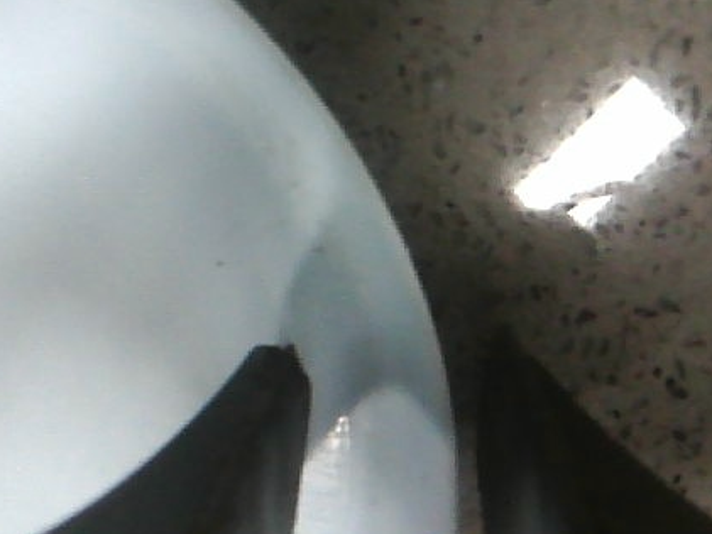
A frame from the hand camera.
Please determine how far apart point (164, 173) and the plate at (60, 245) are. 0.019 metres
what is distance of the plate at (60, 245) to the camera 0.120 metres
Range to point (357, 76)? 0.114 metres
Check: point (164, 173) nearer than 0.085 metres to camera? no
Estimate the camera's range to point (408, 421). 0.118 metres
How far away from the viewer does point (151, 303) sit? 0.121 metres
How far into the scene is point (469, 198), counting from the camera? 0.117 metres
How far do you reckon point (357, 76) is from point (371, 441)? 0.052 metres
